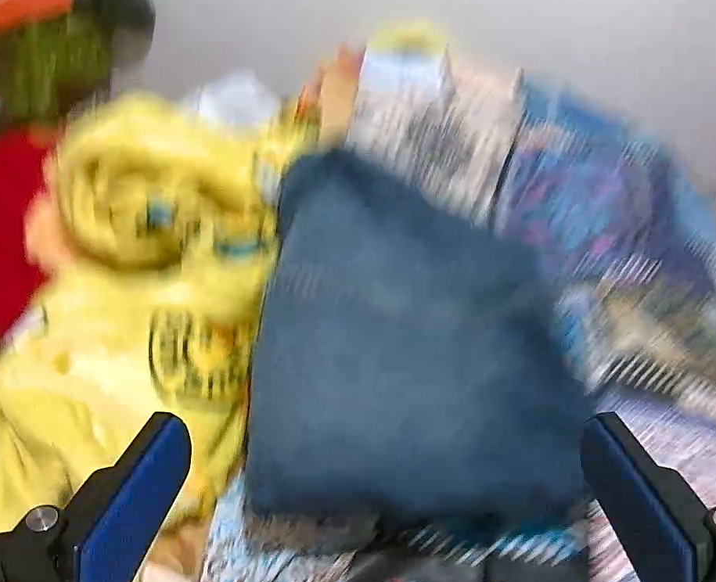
Operator: what is the distance from camera to point [530, 62] minus the distance to point [530, 172]
Robot: roughly 66.7cm
Operator: From the camera, how far is point [353, 215]?
Robot: roughly 33.4cm
Operator: What's the depth of point [398, 485] in this frame?
Robot: roughly 22.2cm
Operator: Tell which is farther away: point [584, 418] or point [79, 75].
Robot: point [79, 75]
Operator: Tell me the distance from the viewpoint to point [368, 328].
Robot: roughly 27.5cm
Operator: Report the point-to-point distance between point [79, 75] and point [530, 62].
Robot: roughly 132.4cm
